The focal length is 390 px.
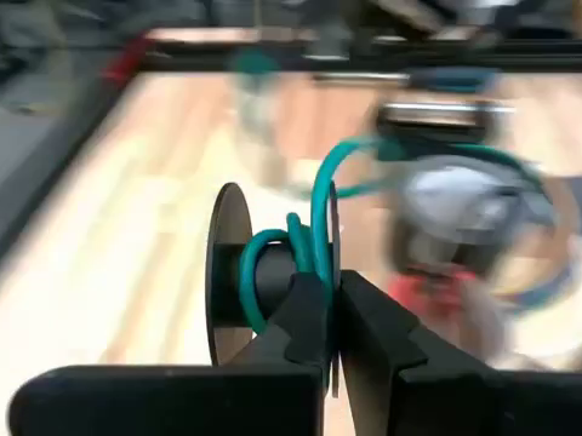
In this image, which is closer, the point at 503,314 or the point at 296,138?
the point at 503,314

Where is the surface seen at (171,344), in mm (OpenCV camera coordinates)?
(-99, 105, 321)

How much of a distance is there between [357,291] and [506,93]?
583 mm

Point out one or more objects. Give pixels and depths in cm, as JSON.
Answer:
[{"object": "clamp", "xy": [439, 115], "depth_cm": 51.5}]

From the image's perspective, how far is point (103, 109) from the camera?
56.4cm

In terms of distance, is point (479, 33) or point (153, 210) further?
point (479, 33)

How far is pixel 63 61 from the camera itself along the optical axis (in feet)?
8.614

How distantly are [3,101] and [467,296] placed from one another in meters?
2.816

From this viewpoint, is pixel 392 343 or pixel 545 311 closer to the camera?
pixel 392 343

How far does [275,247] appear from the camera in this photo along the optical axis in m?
0.123

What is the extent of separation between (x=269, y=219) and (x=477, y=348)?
0.738 feet

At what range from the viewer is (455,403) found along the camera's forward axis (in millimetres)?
40

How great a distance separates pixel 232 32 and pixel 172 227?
488 mm

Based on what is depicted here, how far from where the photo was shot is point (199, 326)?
33.2cm

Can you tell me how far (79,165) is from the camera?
19.47 inches

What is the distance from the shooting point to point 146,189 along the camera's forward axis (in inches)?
18.00

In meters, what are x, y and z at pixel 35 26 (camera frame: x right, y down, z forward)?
(-1.997, -1.502, 3.017)

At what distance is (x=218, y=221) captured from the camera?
120 millimetres
